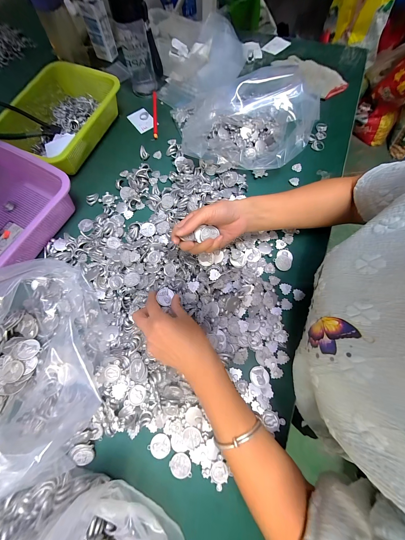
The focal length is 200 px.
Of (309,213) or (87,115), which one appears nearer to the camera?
(309,213)

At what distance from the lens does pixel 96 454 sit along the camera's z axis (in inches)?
11.97

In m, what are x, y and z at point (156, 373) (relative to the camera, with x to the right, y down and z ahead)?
(-0.069, 0.153, 0.306)

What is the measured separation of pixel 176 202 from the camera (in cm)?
40.6

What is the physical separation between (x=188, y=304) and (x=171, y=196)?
0.733 ft

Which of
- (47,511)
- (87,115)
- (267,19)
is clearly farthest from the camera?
(267,19)

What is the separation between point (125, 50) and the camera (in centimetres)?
47.8

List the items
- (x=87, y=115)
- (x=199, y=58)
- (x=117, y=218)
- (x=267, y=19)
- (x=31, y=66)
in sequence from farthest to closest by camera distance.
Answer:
(x=267, y=19) → (x=31, y=66) → (x=199, y=58) → (x=87, y=115) → (x=117, y=218)

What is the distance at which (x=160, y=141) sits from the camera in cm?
47.2

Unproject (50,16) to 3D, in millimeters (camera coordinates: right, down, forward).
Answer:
(-369, -616, 447)

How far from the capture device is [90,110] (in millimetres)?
465

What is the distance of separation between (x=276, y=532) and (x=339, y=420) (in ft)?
0.455

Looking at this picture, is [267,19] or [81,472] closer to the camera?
[81,472]

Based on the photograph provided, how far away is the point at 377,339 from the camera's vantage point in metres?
0.176

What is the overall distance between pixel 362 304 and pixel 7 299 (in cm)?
38.4

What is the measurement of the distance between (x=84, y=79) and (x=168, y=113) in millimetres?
209

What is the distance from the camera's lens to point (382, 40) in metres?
1.036

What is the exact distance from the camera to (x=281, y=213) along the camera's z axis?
1.054 feet

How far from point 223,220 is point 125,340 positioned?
24.9 centimetres

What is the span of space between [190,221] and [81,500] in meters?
0.336

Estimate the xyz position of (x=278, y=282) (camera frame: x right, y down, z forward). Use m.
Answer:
(0.137, 0.021, 0.371)

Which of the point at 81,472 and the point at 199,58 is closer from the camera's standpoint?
the point at 81,472

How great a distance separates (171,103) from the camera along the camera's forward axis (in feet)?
1.672
